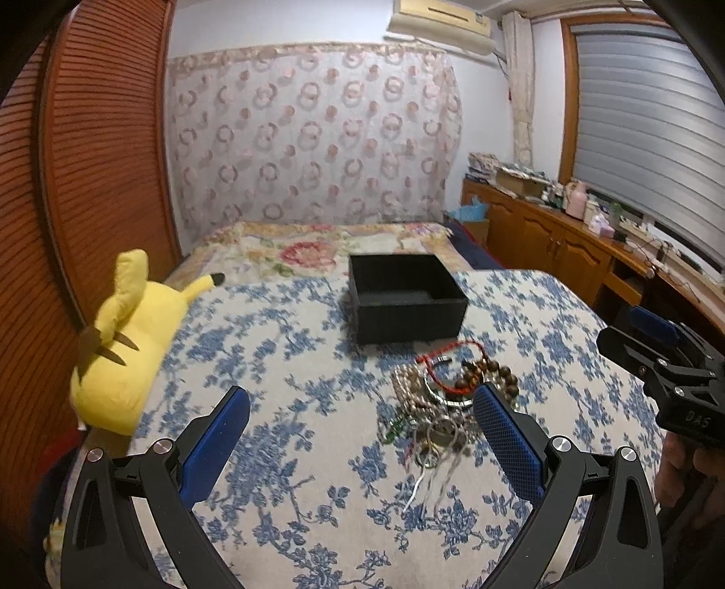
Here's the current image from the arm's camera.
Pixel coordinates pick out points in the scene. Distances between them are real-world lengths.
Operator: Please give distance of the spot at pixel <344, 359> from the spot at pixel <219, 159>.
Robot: About 212.3 centimeters.
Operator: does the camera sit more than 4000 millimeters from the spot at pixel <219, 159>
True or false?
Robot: False.
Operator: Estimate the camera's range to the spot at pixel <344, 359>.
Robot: About 30.3 centimeters.
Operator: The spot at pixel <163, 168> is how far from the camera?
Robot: About 90.0 centimeters.
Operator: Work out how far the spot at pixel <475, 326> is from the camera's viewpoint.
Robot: About 35.5 centimeters.
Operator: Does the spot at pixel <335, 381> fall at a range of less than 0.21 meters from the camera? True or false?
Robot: False.
